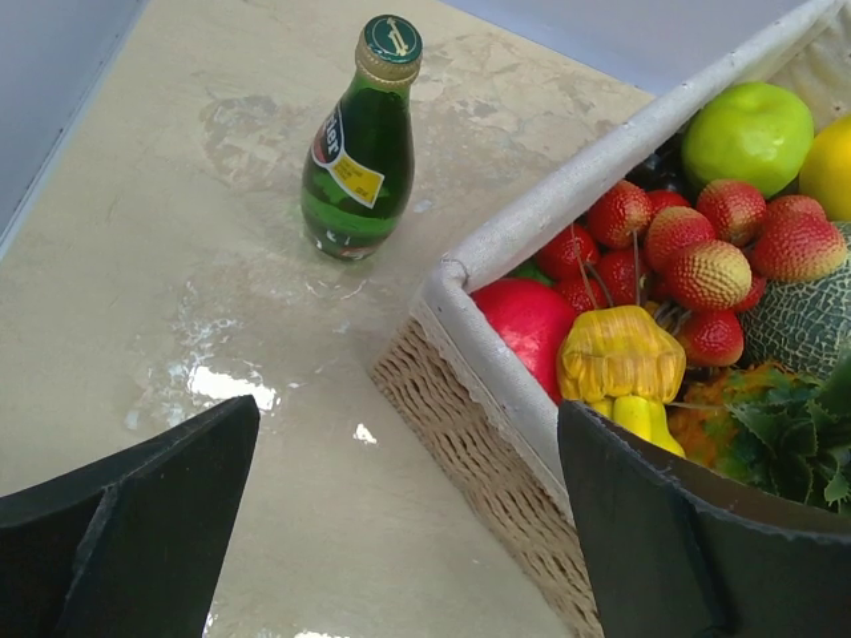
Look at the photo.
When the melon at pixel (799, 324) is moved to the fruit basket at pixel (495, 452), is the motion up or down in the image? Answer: down
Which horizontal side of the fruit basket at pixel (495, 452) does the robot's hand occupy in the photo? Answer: left
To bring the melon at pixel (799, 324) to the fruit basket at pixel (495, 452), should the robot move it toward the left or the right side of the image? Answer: left
